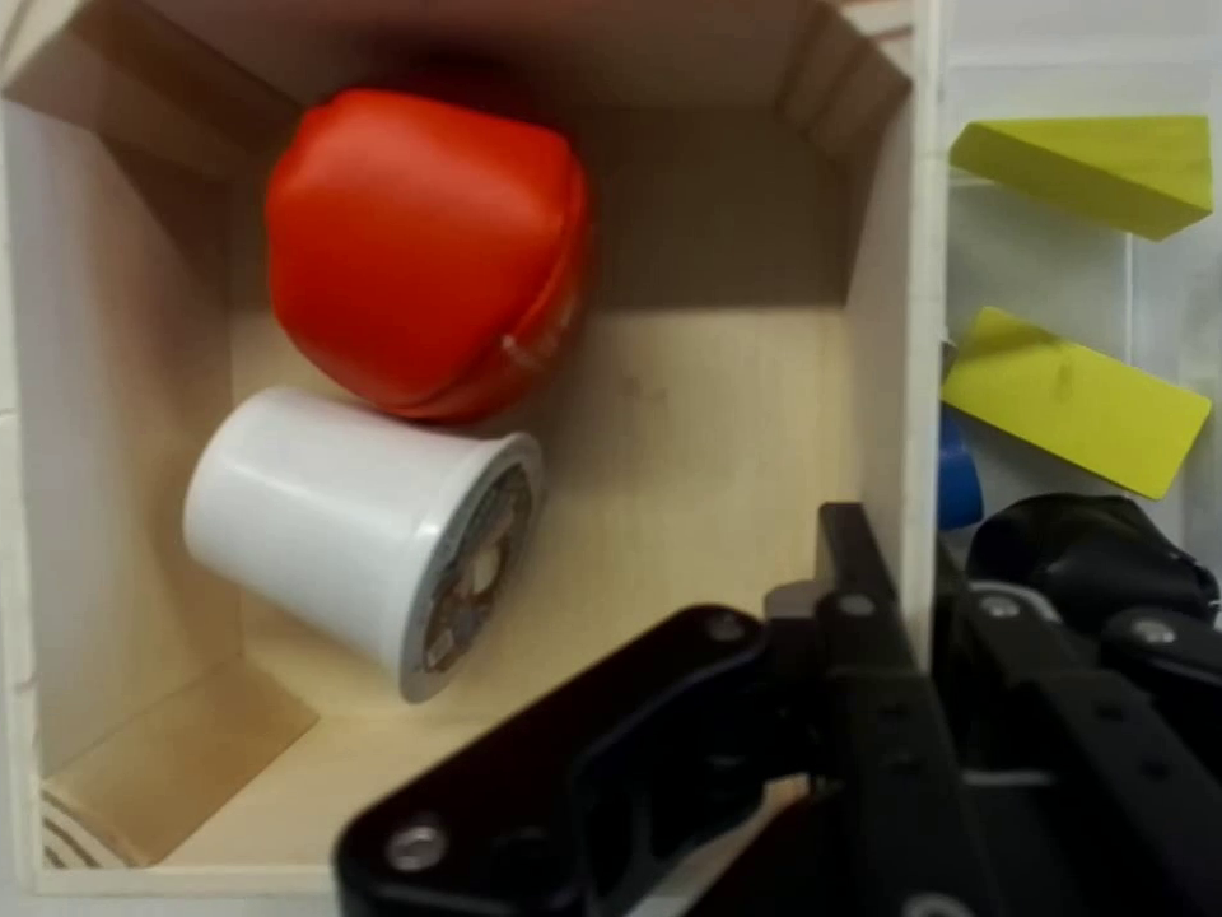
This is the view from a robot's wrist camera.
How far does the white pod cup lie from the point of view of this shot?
Around 0.141 metres
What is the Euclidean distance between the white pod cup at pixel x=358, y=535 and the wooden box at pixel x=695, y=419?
Around 0.066 metres
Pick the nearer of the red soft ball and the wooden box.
The red soft ball
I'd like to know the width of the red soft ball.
Around 0.046 metres
